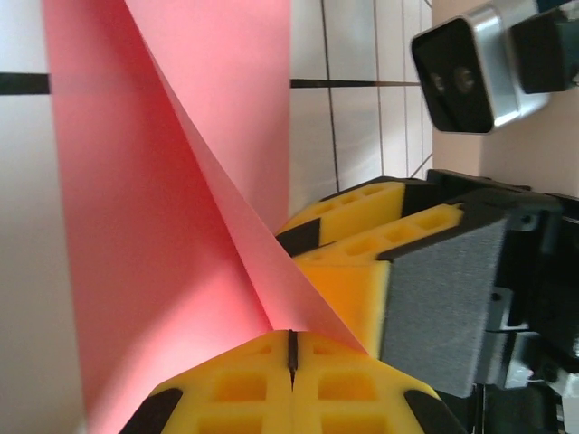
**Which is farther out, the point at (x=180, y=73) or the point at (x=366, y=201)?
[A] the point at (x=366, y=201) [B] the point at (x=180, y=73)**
A

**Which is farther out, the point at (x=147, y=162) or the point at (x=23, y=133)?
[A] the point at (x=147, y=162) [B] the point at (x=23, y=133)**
A

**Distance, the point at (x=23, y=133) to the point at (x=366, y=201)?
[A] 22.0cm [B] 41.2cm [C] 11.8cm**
C

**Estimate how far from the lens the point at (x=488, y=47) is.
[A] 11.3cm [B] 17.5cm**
A

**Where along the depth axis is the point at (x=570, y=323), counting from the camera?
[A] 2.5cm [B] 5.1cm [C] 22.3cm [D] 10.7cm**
D

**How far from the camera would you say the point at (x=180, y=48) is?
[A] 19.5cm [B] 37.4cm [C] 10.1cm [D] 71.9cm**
C

